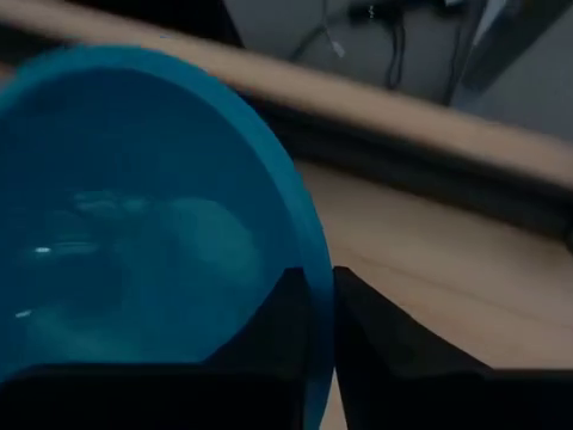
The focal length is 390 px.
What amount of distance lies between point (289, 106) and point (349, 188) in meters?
0.047

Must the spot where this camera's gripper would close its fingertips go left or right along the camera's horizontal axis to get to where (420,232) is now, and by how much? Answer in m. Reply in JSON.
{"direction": "right", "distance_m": 0.051}

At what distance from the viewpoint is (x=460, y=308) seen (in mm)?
166

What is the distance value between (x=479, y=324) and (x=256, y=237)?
10.4cm

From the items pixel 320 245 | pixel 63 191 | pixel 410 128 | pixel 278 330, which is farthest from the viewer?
pixel 410 128

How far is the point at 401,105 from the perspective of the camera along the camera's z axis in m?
0.177

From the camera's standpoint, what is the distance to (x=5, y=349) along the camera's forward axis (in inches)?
5.43

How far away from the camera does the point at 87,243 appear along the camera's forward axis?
0.488 feet

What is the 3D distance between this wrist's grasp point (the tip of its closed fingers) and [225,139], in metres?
0.055

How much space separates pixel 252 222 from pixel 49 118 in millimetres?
78

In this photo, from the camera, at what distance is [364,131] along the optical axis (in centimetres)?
17.8

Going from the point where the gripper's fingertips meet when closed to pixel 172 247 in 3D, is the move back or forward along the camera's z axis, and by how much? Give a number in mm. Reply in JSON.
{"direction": "forward", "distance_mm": 36}

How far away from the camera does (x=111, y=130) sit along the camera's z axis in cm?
13.6

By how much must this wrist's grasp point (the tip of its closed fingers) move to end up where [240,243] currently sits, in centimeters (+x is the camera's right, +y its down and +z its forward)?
(-2.4, -0.9, 2.9)

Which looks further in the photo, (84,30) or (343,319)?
(84,30)

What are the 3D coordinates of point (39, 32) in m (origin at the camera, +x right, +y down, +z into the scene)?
(-0.128, -0.095, 0.197)

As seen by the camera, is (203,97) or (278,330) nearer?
(278,330)

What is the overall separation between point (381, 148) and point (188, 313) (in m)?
0.109

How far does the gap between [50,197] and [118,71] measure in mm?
60

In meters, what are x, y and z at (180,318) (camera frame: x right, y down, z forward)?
(-0.039, 0.039, 0.144)

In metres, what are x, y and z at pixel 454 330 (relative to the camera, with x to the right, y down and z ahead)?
(0.071, 0.049, 0.166)

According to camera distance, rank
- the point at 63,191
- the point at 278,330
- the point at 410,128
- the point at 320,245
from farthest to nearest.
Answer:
the point at 410,128 → the point at 63,191 → the point at 320,245 → the point at 278,330

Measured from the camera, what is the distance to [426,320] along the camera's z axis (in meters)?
0.168

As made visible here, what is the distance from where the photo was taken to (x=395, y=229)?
172 mm

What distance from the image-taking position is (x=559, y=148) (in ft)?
0.547

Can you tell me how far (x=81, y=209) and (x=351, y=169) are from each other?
115mm

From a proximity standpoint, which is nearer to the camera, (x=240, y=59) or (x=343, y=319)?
(x=343, y=319)
